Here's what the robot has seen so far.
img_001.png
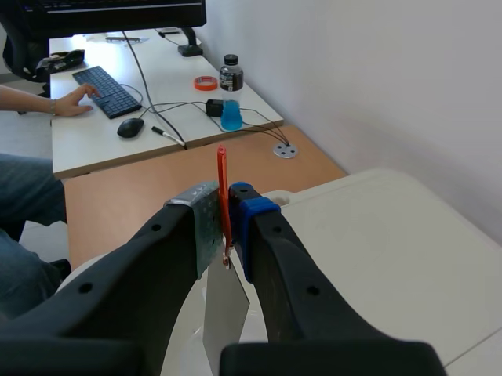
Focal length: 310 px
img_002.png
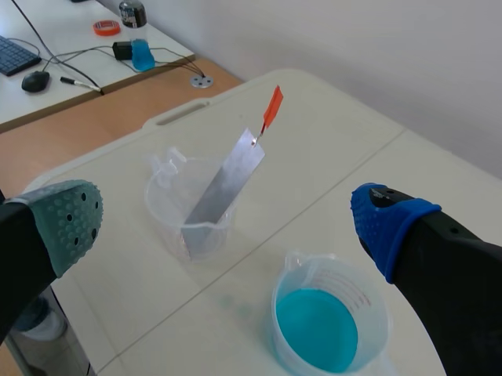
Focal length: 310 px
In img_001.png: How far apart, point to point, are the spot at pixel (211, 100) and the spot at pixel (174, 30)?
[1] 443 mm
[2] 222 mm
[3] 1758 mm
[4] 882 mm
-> 4
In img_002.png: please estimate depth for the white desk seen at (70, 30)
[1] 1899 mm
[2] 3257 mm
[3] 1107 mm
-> 3
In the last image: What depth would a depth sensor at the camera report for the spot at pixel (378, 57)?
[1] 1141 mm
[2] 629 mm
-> 2
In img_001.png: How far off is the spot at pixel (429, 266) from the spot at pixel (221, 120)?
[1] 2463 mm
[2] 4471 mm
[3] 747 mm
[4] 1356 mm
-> 3
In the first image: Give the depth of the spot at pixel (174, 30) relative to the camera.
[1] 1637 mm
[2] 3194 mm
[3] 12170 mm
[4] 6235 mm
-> 1
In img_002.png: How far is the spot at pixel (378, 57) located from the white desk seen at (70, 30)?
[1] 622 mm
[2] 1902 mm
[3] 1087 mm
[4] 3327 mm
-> 3
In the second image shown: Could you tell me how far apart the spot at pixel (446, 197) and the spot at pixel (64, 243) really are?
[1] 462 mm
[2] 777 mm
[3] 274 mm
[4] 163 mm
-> 1
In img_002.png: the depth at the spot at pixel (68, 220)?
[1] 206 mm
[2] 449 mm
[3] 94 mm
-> 3
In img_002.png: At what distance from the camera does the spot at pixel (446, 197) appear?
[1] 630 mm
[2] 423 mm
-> 2
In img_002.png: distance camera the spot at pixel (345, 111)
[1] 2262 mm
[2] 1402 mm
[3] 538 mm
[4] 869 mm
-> 3
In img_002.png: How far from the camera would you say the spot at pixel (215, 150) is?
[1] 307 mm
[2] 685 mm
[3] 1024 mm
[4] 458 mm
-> 4
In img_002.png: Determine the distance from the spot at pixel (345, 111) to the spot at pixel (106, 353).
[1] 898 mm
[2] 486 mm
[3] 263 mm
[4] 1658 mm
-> 2
